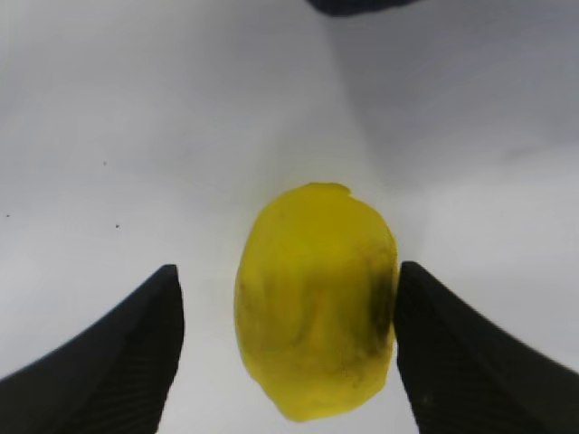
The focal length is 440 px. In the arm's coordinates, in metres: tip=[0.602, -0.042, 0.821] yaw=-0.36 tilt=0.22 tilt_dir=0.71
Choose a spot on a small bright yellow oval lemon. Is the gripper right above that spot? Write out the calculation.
Small bright yellow oval lemon: at (314, 302)
Going straight down, the gripper lands at: (286, 293)
Gap right in the image ≈ 0.006 m
Gap up in the image ≈ 0.001 m
Image right, in the arm's axes = (cos(yaw), sin(yaw)) = (cos(-0.36), sin(-0.36)) = (0.936, -0.352)
Image up, in the arm's axes = (-sin(yaw), cos(yaw)) = (0.352, 0.936)
Move = gap right × image right + gap up × image up = 0.006 × (0.936, -0.352) + 0.001 × (0.352, 0.936) = (0.006, -0.001) m
Goal = tip + move = (0.602, -0.042) + (0.006, -0.001) = (0.608, -0.043) m
Length of the move = √(0.006² + (-0.001)²) = 0.006 m
Lined up (within 0.02 m)? 0.006 < 0.02, so yes
